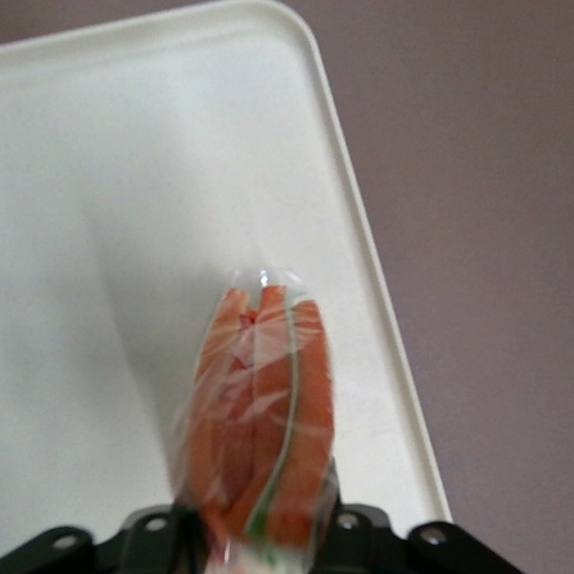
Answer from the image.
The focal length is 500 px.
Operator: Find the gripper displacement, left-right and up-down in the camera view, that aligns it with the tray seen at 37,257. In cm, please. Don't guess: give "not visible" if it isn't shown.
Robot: left 12.0; up 6.7
